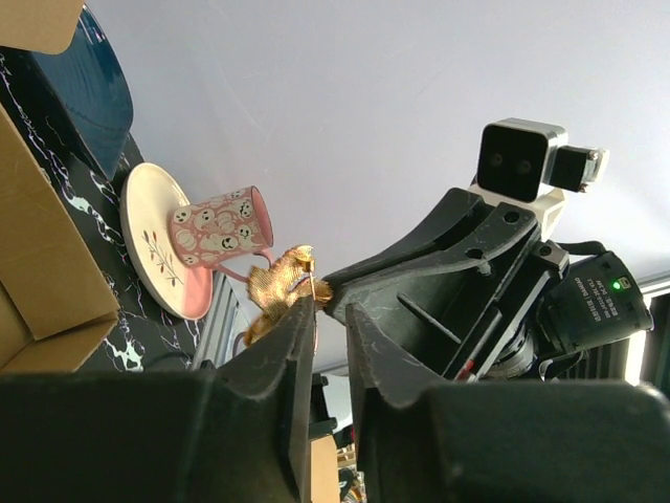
> Is distance camera to the plate at (157, 241) smaller than 24 cm?
No
> Estimate depth: the surface at (571, 104). I need it in cm.
63.6 cm
> Report the depth value at the surface at (203, 26). I need it in cm.
53.3 cm
> The surface at (380, 297) and the surface at (54, 187): which of them is farther from the lens?
The surface at (54, 187)
> Of the two, the surface at (613, 289) and the surface at (640, 84), which is closest to the camera?
The surface at (613, 289)
> I'm checking: the surface at (230, 374) further than 3 cm from the camera?
Yes
> Checking: how far is the surface at (380, 297) from the plate at (157, 241)? I need it in cm.
39.9 cm
> Now find how far the surface at (571, 104) is from the surface at (230, 374). I need it in cm.
72.8 cm
